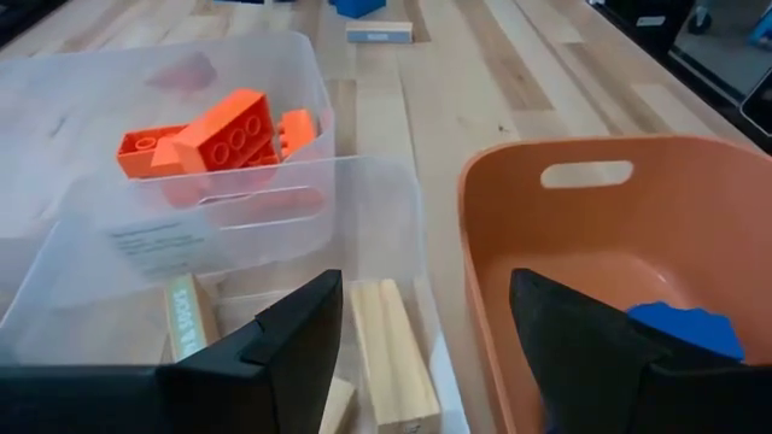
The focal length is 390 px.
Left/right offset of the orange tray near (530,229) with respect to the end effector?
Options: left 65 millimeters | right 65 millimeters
right 65 millimeters
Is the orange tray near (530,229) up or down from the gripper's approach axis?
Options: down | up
down
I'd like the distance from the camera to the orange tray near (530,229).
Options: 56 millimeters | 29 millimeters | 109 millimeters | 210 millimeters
210 millimeters
